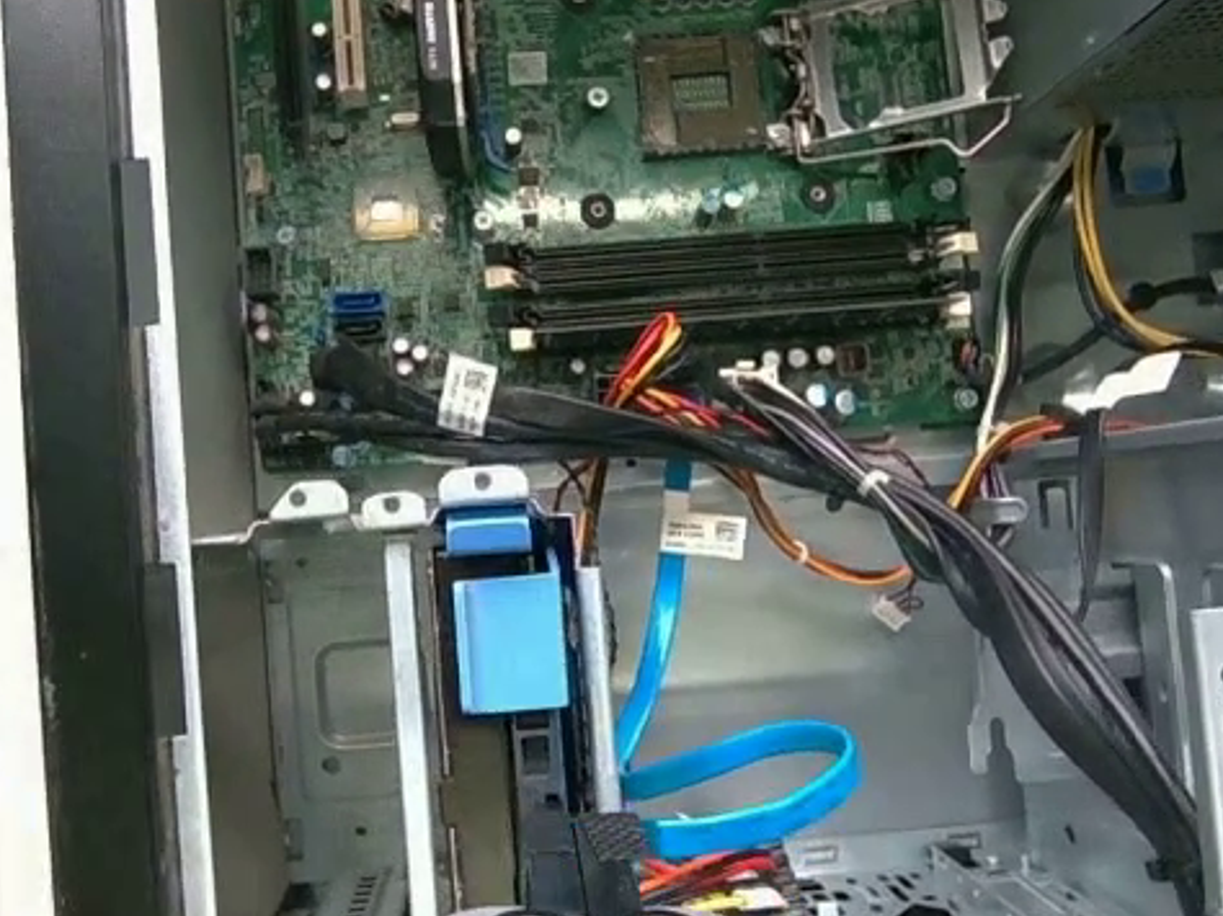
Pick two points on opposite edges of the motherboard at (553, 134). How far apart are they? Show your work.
True span: about 23.4 cm
Edges: (238, 134), (940, 134)
Apparent span = 940 - 238 = 702 px
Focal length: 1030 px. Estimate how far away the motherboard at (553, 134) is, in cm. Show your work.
Depth = focal length * true span / apparent span = 1030 * 23.4 / 702 = 34.3 cm
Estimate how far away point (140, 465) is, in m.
0.187
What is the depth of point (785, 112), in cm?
34.3
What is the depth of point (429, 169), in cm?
34.5
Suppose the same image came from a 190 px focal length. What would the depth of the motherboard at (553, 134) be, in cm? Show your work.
Depth = focal length * true span / apparent span = 190 * 23.4 / 702 = 6.3 cm
